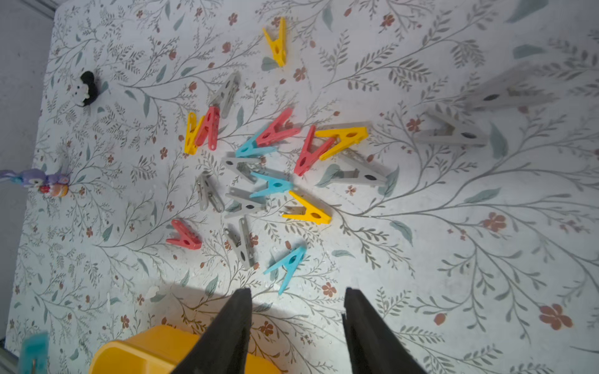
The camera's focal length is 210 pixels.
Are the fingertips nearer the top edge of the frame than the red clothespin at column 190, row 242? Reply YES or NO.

NO.

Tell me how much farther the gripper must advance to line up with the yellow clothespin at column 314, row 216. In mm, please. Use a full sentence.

The gripper's remaining advance to be level with the yellow clothespin at column 314, row 216 is 128 millimeters.

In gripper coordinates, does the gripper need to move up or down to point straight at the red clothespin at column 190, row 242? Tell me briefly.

Move the gripper down.

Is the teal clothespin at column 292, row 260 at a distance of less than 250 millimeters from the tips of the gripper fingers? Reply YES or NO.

YES

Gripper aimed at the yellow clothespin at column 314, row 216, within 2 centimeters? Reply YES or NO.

NO

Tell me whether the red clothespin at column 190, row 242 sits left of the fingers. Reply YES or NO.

YES

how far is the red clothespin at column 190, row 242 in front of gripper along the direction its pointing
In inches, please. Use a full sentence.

Only counting the approach direction, the red clothespin at column 190, row 242 is forward of the fingertip plane by 6.1 inches.

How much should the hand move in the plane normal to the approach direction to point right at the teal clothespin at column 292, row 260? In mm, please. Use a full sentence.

Move the gripper 7 millimeters to the left and 91 millimeters down.

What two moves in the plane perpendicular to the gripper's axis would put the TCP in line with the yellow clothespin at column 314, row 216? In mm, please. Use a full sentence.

It's 18 millimeters to the right and 44 millimeters down in the gripper's frame.

